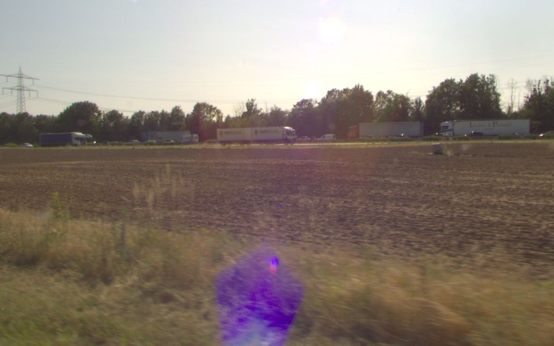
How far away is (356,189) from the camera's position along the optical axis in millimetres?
15500

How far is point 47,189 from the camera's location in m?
17.7

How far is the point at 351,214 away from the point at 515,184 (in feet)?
27.2

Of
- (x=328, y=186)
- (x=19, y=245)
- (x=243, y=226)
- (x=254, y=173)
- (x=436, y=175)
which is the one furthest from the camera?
(x=254, y=173)

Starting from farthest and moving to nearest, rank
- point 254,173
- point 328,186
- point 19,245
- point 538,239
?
point 254,173 > point 328,186 > point 538,239 > point 19,245

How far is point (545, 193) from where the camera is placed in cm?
1421

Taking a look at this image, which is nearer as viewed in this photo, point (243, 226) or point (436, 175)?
point (243, 226)

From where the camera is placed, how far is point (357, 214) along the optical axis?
1134 cm

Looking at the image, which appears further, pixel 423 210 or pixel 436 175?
pixel 436 175

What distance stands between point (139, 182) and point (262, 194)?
6.81m

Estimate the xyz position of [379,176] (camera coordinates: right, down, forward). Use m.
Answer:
(4.06, 0.15, 19.23)

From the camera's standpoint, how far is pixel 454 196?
13655 millimetres

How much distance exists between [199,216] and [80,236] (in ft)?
15.1

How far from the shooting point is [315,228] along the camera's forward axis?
9.87 meters

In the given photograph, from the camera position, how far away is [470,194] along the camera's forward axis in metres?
14.2

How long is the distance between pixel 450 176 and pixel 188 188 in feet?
32.9

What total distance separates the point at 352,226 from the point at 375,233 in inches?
34.9

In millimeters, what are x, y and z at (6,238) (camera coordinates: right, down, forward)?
(-4067, 942, 7521)

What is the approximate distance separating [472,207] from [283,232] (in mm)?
5261

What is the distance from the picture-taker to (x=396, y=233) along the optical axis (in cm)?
937

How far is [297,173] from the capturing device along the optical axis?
72.2 ft

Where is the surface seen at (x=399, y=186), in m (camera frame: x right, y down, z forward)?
(4.08, 0.42, 16.20)

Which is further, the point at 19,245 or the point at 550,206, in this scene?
the point at 550,206
